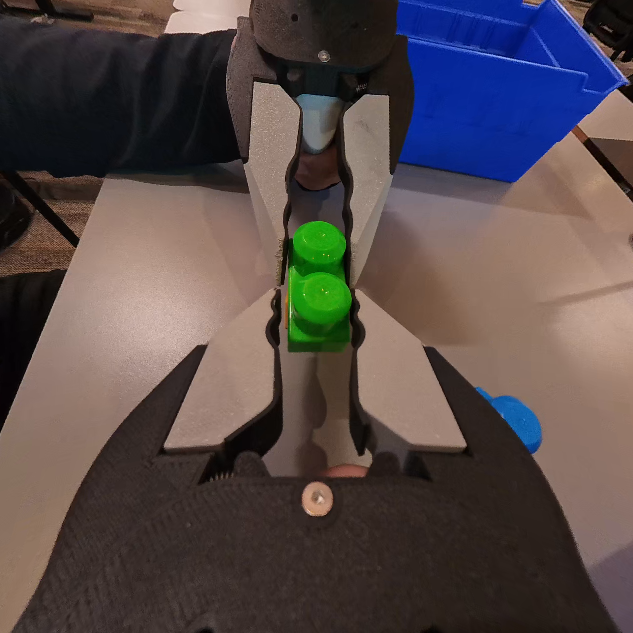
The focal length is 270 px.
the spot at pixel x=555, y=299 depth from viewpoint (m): 0.238
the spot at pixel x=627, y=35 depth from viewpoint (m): 1.679
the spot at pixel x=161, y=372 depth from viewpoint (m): 0.175
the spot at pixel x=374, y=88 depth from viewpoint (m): 0.140
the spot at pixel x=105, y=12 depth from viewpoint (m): 1.963
